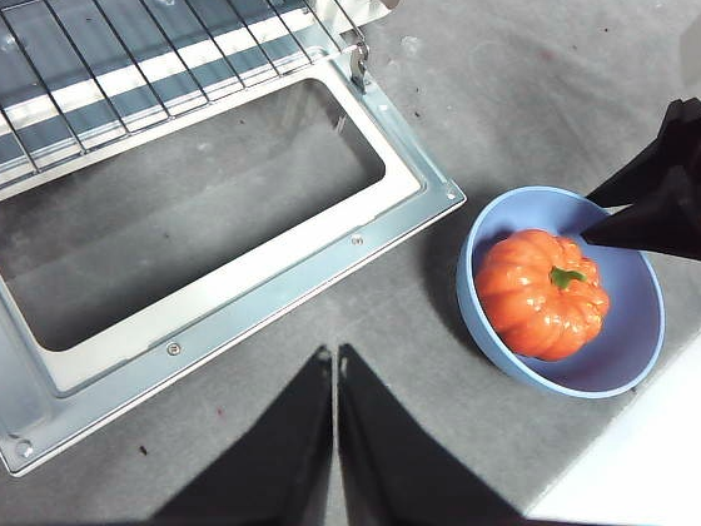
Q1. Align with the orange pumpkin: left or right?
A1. right

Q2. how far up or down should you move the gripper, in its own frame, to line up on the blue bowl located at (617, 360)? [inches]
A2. down: 5.2 inches

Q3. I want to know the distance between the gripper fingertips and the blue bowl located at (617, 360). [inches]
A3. roughly 11.6 inches

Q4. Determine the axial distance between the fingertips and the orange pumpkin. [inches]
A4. roughly 7.8 inches

